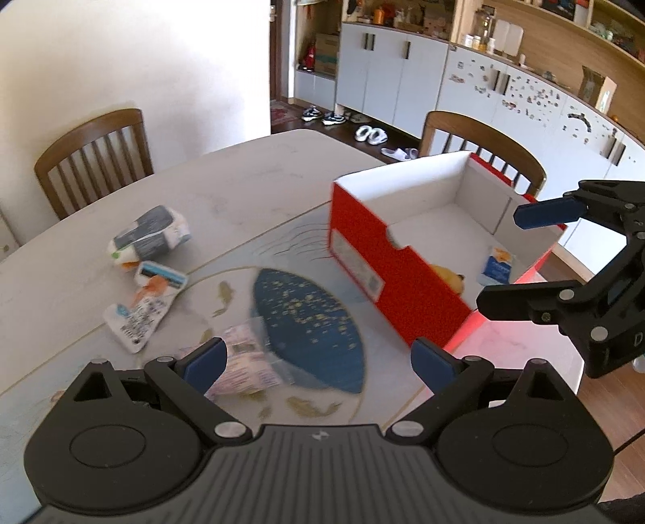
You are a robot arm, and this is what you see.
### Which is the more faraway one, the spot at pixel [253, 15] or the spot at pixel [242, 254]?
the spot at pixel [253, 15]

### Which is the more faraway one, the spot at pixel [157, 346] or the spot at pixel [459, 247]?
the spot at pixel [459, 247]

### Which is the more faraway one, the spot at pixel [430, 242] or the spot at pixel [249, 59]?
the spot at pixel [249, 59]

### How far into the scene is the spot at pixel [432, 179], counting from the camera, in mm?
434 millimetres

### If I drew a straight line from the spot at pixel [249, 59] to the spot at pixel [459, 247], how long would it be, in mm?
1158 millimetres

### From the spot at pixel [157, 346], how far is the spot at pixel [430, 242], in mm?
391 millimetres

